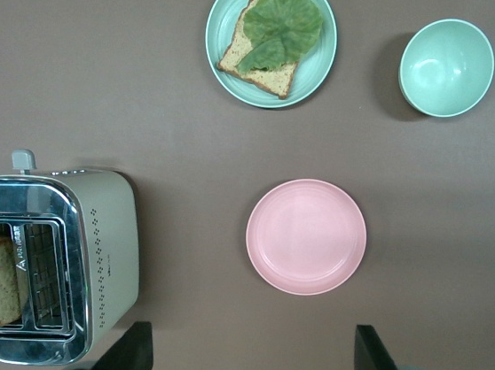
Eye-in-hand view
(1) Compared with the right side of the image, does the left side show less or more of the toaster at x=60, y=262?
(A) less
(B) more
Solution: (B) more
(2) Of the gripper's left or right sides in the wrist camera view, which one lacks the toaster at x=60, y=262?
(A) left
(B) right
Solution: (B) right
